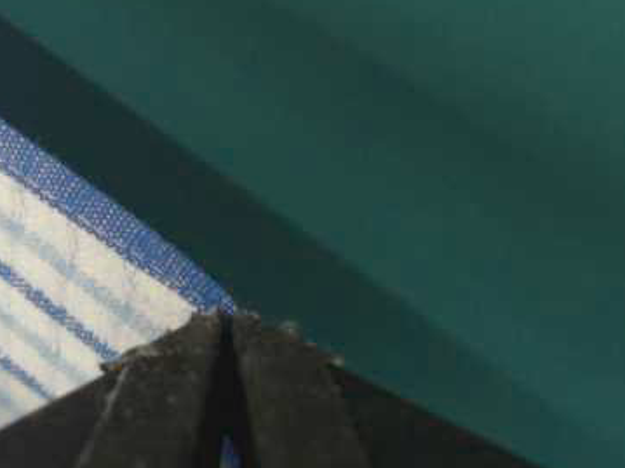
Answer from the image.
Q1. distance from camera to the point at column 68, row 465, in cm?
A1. 9.0

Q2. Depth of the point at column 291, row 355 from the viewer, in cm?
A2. 12.8

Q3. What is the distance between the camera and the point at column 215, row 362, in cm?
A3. 12.9

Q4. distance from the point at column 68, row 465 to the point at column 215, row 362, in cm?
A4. 4.0

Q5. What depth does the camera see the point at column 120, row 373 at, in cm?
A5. 11.9

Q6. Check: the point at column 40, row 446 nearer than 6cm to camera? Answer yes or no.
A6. No

